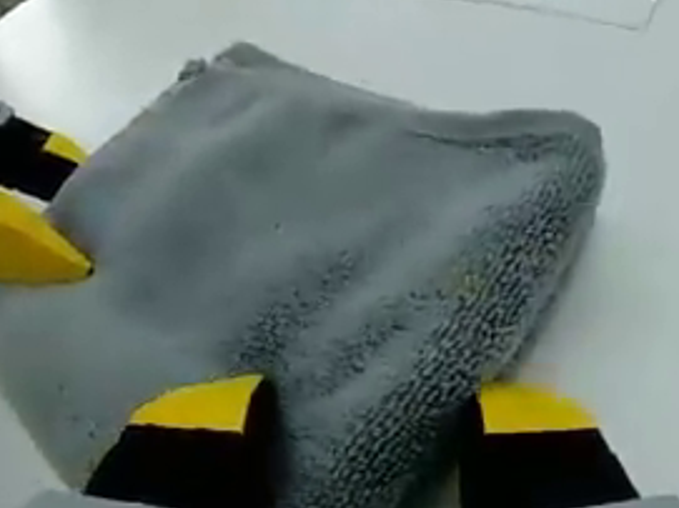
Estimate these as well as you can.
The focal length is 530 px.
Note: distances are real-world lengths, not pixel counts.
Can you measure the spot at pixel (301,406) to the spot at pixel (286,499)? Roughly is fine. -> Looks like 21 mm.
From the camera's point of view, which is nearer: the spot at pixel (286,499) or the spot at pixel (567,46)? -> I'd say the spot at pixel (286,499).
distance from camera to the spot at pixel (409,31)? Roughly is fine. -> Around 268 mm.
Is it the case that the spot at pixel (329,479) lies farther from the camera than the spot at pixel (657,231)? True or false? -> false
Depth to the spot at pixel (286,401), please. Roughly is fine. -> Somewhere near 115 mm.
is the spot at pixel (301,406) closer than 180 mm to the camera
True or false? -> true
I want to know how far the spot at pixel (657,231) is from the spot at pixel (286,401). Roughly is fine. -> My estimate is 130 mm.
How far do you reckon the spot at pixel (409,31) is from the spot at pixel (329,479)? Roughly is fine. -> Estimated: 239 mm.
